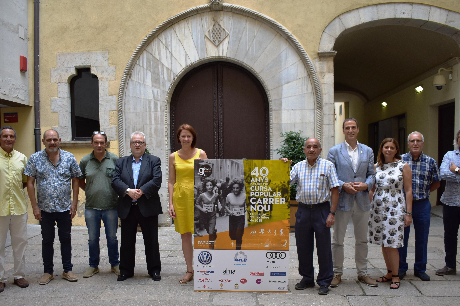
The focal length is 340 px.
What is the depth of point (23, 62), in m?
7.53
